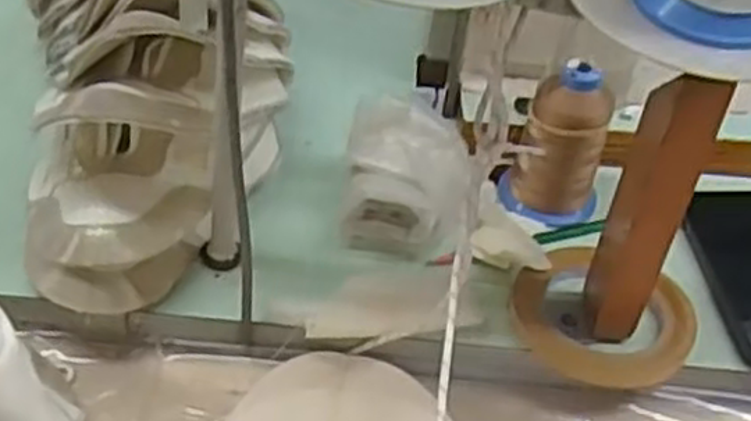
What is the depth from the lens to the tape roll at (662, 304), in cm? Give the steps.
Edge pixels: (511, 318), (697, 319)
Actual span across the view ≈ 12.0 cm
Span in pixels = sqrt((697 - 511)^2 + (319 - 318)^2) = 186 px
Focal length ≈ 950 px
Distance = focal length * actual span / span in pixels = 950 * 12.0 / 186 = 61.3 cm
